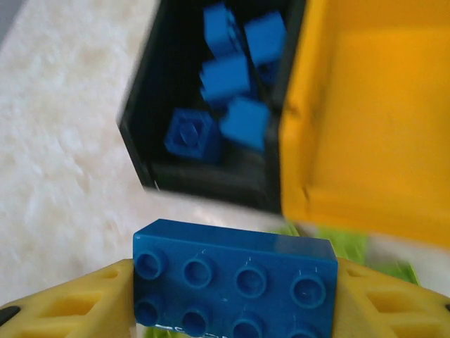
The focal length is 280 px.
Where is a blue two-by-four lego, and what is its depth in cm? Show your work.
Position in the image: (235, 278)
Edge pixels: (134, 272), (334, 297)
Size in pixels = √((334 − 134)² + (297 − 272)²) = 202 px
Actual size ≈ 5.7 cm
Depth = focal length × actual size ÷ size in pixels = 280 × 5.7 ÷ 202 = 7.9 cm
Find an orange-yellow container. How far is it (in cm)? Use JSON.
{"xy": [373, 105], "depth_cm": 21.2}
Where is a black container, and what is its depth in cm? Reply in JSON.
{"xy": [151, 165], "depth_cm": 22.2}
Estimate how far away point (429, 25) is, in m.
0.21
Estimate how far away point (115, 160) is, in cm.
29.7
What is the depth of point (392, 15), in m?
0.21
